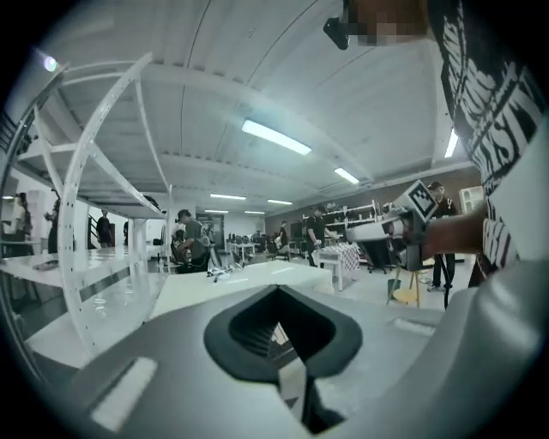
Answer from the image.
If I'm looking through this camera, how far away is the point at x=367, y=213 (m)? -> About 3.66 metres
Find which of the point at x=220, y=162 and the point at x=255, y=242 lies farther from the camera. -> The point at x=255, y=242
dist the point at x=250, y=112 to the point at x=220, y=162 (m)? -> About 1.66 metres
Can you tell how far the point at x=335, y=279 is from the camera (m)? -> About 2.69 metres
